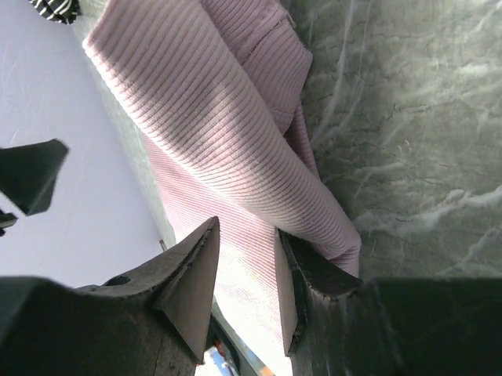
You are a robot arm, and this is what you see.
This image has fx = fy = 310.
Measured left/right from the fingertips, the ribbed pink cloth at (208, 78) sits 0.7 cm to the left.
